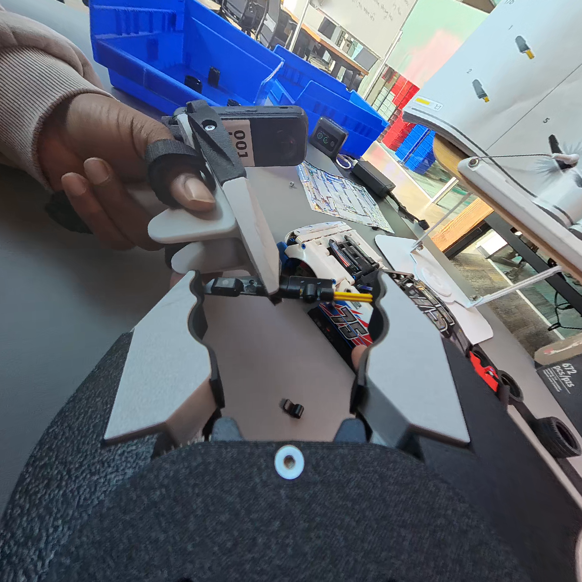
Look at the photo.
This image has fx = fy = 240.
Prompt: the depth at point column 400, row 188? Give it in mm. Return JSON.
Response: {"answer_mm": 3427}

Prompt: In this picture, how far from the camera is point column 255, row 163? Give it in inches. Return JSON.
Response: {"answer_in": 8.9}

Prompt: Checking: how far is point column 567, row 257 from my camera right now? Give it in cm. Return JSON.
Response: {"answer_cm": 27.6}

